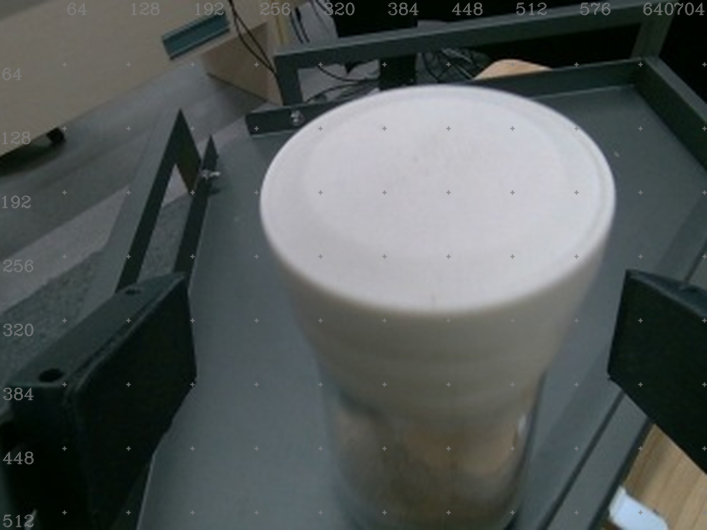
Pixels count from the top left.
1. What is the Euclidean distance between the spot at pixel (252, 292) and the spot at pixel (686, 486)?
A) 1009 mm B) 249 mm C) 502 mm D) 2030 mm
B
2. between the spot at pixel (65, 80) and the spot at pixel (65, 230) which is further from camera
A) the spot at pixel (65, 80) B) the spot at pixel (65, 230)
B
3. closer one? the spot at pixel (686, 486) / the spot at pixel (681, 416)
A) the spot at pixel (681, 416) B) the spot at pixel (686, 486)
A
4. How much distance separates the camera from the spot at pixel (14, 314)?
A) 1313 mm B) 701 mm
A
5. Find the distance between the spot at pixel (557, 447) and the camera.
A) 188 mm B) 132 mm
A
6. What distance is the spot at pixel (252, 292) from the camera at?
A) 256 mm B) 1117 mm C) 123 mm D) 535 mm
A
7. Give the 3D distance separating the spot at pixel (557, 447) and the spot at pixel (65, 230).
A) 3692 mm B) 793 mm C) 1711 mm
C
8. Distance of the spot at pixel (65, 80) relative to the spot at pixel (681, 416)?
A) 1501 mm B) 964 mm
A
